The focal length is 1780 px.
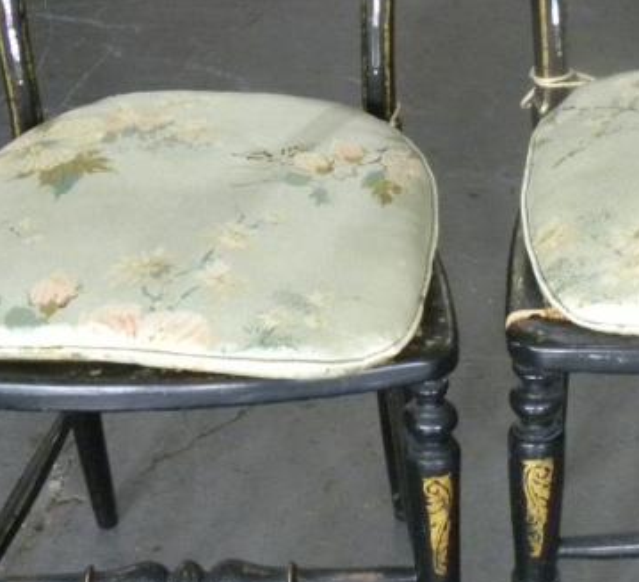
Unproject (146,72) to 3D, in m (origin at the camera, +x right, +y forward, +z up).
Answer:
(-0.27, 2.81, 0.34)

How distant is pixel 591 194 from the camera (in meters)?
1.35

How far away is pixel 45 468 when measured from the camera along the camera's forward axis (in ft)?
5.53

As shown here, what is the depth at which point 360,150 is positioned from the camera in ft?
4.80

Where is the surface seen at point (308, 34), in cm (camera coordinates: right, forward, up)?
(-2, 290, 42)

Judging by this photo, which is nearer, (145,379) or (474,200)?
(145,379)

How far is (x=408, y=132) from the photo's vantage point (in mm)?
2571

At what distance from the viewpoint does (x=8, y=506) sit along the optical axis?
161 centimetres

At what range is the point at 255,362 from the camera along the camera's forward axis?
125cm

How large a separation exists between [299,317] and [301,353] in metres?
0.03

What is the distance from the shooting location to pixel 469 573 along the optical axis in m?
1.76

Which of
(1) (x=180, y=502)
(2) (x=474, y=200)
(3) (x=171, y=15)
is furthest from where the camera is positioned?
(3) (x=171, y=15)

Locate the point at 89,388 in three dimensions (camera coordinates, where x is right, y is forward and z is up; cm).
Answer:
(-16, 127, -7)

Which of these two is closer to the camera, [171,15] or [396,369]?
[396,369]

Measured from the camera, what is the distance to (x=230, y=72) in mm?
2790

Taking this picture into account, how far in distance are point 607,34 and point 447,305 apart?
162 cm

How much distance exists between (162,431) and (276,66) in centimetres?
95

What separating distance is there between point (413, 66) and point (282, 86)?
21cm

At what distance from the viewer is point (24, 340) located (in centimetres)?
127

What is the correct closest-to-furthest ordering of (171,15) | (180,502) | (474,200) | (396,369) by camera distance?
(396,369) < (180,502) < (474,200) < (171,15)

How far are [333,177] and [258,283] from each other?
16 cm

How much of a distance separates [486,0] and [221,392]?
1.82 meters

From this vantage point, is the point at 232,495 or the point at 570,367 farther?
the point at 232,495
